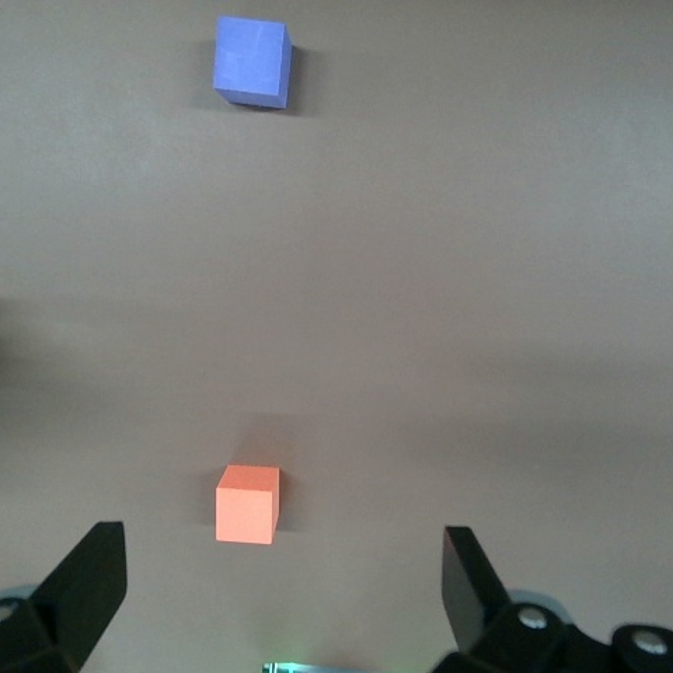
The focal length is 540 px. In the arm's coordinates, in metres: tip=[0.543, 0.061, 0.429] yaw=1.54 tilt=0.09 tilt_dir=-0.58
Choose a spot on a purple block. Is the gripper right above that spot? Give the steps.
Purple block: at (253, 63)
Spot straight below the gripper: (330, 315)
Error right in the image ≈ -0.064 m
Error up in the image ≈ 0.238 m
Image right, in the arm's axes = (cos(yaw), sin(yaw)) = (cos(1.54), sin(1.54)) = (0.031, 1.000)
Image up, in the arm's axes = (-sin(yaw), cos(yaw)) = (-1.000, 0.031)
Move = error right · image right + error up · image up = -0.064 · (0.031, 1.000) + 0.238 · (-1.000, 0.031) = (-0.240, -0.057) m
New position = tip + move = (0.543, 0.061) + (-0.240, -0.057) = (0.303, 0.004) m
Distance to move = √((-0.240)² + (-0.057)²) = 0.247 m
Lined up (within 0.02 m)? 0.247 ≥ 0.02, so no
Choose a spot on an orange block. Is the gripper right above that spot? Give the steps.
Orange block: at (248, 502)
Spot straight below the gripper: (330, 315)
Error right in the image ≈ -0.086 m
Error up in the image ≈ -0.192 m
Image right, in the arm's axes = (cos(yaw), sin(yaw)) = (cos(1.54), sin(1.54)) = (0.031, 1.000)
Image up, in the arm's axes = (-sin(yaw), cos(yaw)) = (-1.000, 0.031)
Move = error right · image right + error up · image up = -0.086 · (0.031, 1.000) + (-0.192) · (-1.000, 0.031) = (0.189, -0.092) m
New position = tip + move = (0.543, 0.061) + (0.189, -0.092) = (0.732, -0.031) m
Distance to move = √(0.189² + (-0.092)²) = 0.210 m
Lined up (within 0.02 m)? 0.210 ≥ 0.02, so no
